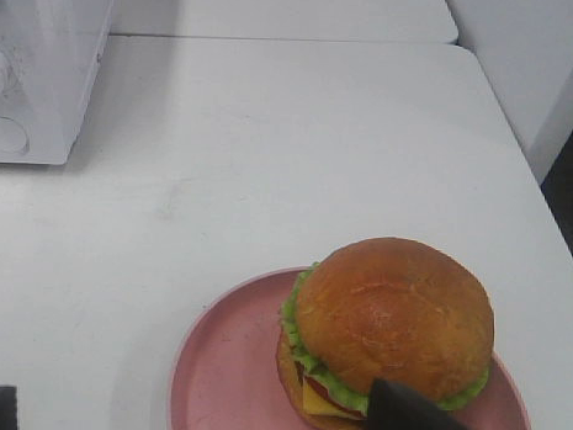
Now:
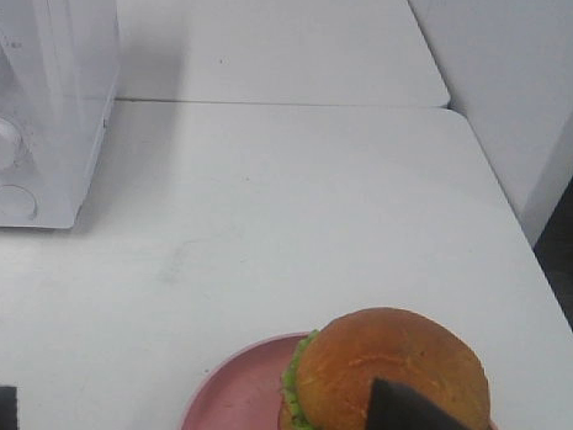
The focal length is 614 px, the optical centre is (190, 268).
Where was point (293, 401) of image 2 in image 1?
[293, 331]
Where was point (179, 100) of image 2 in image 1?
[176, 35]
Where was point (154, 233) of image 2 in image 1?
[150, 170]
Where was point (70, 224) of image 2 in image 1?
[64, 160]
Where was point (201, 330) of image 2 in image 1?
[199, 267]
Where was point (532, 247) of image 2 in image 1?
[540, 184]
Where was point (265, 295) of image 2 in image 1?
[264, 232]
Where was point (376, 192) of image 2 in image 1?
[379, 129]
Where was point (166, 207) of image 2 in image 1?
[163, 144]
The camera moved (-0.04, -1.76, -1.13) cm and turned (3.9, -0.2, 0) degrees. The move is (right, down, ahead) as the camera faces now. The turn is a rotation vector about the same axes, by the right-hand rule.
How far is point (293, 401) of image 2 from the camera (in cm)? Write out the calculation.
Match in image 1: (293, 331)
Lens distortion: small
Without the rotation = (293, 331) rotated by (-3.9, 0.2, 0) degrees = (296, 374)
Parallax in y = 374 − 401 = -27 px
Pixels from centre = 374 − 268 = 106 px
Depth = (focal length × move down − pixels from centre × move ahead) / parallax = (614 × (-1.76) − 106 × (-1.13)) / (-27) = (-1080.64 − (-119.78)) / (-27) = -960.86 / (-27) = 35.6 cm
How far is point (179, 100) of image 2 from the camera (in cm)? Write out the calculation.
Match in image 1: (176, 35)
Lens distortion: small
Without the rotation = (176, 35) rotated by (-3.9, 0.2, 0) degrees = (178, 82)
Parallax in y = 82 − 100 = -18 px
Pixels from centre = 82 − 268 = -186 px
Depth = (focal length × move down − pixels from centre × move ahead) / parallax = (614 × (-1.76) − (-186) × (-1.13)) / (-18) = (-1080.64 − 210.18) / (-18) = -1290.82 / (-18) = 71.7 cm
